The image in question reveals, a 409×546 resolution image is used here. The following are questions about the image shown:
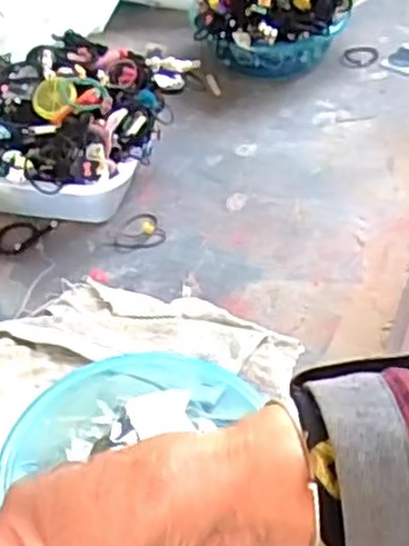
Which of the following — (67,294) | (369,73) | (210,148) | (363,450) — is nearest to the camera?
(363,450)

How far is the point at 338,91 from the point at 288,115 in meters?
0.091

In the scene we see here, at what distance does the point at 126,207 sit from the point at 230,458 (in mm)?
680

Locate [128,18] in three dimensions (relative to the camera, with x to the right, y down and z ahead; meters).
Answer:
(-0.132, -0.442, 1.360)

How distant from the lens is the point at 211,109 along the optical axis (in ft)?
3.688

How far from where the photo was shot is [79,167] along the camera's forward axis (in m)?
0.878

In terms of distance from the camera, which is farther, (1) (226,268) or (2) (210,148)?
(2) (210,148)

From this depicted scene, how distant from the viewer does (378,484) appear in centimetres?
28.1

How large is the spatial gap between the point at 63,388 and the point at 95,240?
10.37 inches

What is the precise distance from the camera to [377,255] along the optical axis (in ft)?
2.867

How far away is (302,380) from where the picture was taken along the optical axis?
33.4 cm

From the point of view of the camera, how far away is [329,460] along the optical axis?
0.285m

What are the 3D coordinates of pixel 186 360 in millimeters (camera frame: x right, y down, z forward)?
(-16, 76, 692)

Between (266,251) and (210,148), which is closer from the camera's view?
(266,251)

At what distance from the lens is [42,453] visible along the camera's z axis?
66.5 cm

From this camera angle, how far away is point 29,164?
87.9 cm

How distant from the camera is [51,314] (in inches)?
32.36

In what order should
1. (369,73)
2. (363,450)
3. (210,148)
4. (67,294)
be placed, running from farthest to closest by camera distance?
(369,73), (210,148), (67,294), (363,450)

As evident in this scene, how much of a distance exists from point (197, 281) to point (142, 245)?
0.085m

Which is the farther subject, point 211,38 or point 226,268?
point 211,38

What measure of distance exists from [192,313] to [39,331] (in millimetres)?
157

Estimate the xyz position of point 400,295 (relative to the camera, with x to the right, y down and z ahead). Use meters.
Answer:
(0.205, 0.023, 0.836)

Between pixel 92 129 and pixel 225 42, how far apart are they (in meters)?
0.316
